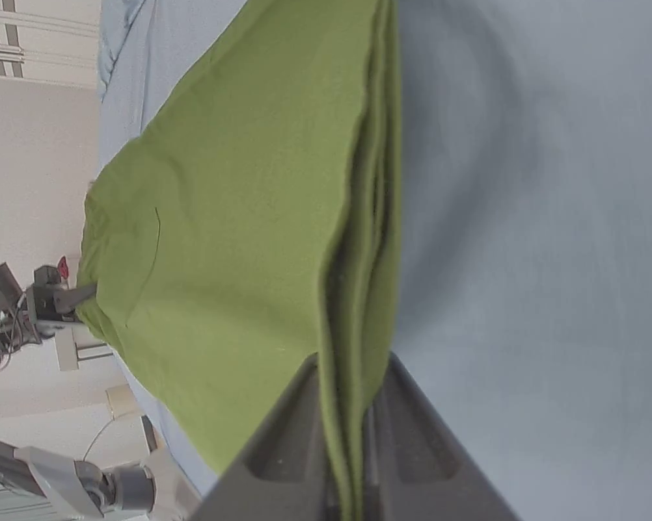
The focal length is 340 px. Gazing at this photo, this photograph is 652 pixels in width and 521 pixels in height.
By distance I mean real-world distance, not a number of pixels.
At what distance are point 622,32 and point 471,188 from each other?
7.6 centimetres

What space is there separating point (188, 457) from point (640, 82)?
59.7 centimetres

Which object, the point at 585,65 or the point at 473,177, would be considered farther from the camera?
the point at 473,177

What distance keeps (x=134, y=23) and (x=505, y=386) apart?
95.5 cm

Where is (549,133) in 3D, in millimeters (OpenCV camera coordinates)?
(74, -39, 92)

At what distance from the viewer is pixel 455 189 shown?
0.122 meters

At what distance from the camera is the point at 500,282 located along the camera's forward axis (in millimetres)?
115

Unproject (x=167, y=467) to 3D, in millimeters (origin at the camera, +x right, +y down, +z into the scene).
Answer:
(-271, 370, 535)

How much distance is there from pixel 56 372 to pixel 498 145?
13.199 ft

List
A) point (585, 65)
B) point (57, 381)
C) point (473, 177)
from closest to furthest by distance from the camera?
point (585, 65), point (473, 177), point (57, 381)

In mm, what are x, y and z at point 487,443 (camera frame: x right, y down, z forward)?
(64, 78, 126)

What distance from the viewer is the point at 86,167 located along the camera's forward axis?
95.37 inches

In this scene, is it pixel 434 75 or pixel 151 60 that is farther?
pixel 151 60

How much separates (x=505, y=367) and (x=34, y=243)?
357.2cm

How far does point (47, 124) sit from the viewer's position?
1.996m

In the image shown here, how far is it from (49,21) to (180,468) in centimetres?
195.7

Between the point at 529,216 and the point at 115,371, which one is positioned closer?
the point at 529,216

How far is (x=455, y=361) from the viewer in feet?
0.438

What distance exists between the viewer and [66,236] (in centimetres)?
265.7

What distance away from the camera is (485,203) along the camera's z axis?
0.114 m

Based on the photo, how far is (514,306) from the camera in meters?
0.112

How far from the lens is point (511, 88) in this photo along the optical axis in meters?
0.098

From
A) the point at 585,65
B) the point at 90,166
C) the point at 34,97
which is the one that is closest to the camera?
the point at 585,65
